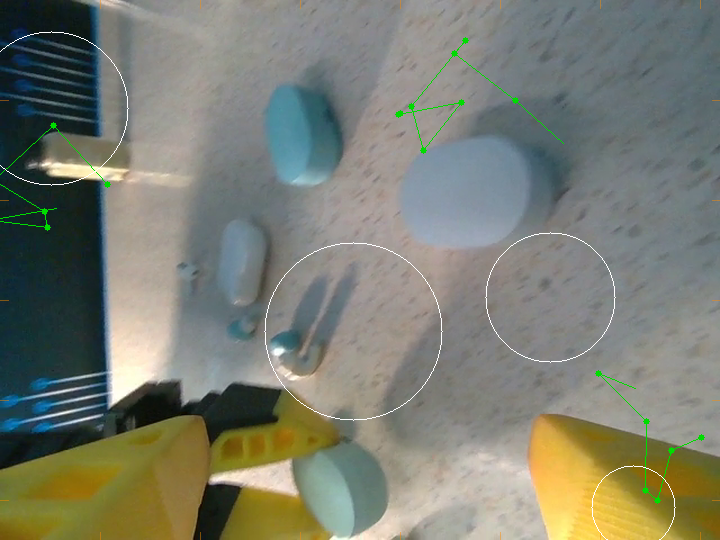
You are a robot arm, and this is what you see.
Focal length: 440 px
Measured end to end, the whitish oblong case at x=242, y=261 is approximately 6.1 centimeters.
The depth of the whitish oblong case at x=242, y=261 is 30.6 centimeters.
